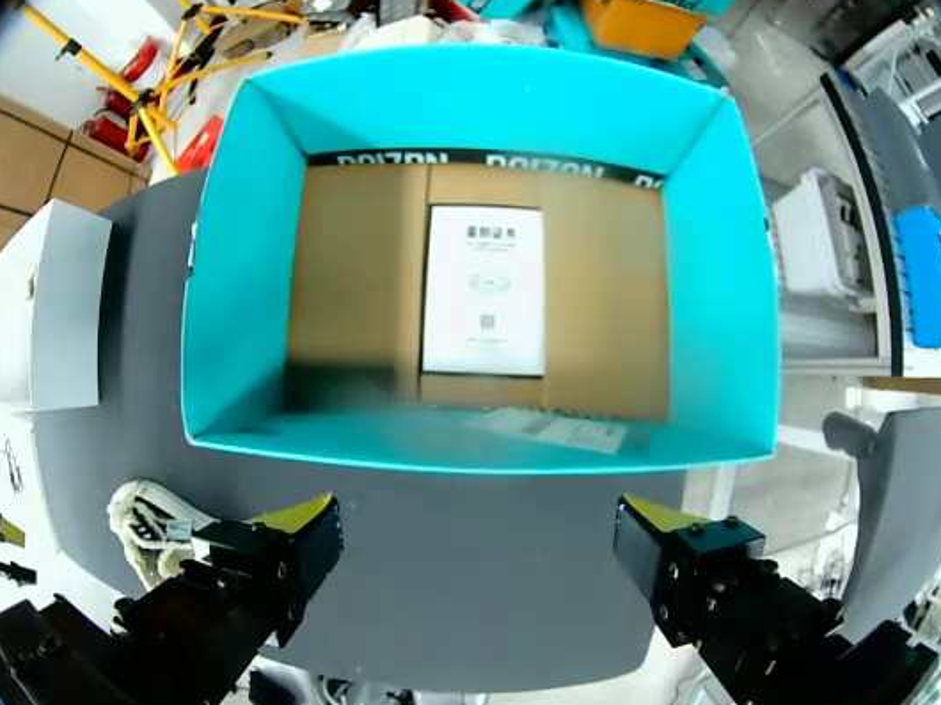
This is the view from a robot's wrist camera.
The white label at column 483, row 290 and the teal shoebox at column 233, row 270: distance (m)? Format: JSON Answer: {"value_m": 0.223}
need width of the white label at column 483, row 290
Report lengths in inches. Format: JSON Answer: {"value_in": 4.4}
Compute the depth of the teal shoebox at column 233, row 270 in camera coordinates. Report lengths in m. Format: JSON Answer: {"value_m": 0.236}
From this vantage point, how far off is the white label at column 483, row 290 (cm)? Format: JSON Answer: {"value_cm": 34.7}
